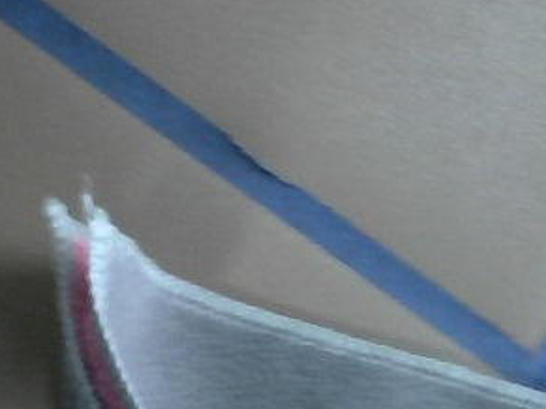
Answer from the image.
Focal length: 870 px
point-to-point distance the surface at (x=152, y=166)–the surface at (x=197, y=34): 3.6 cm
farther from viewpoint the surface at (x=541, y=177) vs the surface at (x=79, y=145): the surface at (x=541, y=177)
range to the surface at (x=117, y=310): 21.3 cm
